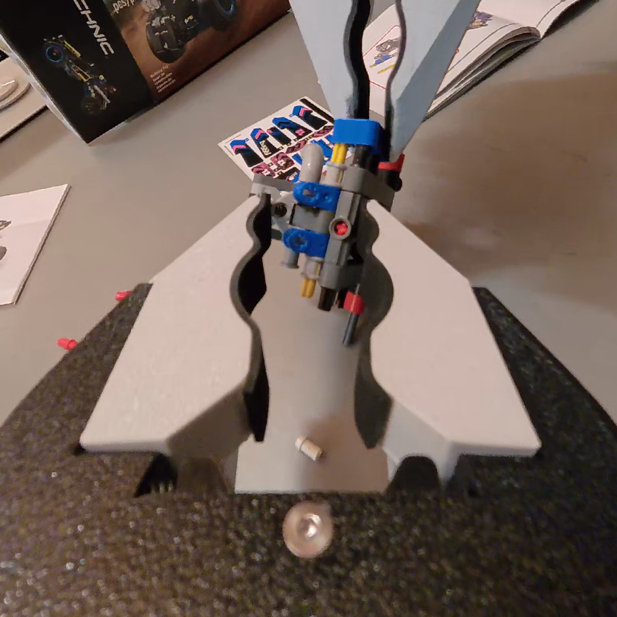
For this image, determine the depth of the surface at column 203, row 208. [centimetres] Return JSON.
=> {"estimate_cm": 25.8}
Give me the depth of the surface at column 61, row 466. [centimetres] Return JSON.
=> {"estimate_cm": 6.5}
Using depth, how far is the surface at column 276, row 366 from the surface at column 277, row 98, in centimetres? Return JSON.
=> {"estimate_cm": 22.5}
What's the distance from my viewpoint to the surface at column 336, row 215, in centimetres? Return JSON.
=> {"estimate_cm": 13.3}
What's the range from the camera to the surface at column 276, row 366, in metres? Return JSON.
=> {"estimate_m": 0.193}
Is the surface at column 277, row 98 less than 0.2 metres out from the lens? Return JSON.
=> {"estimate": false}
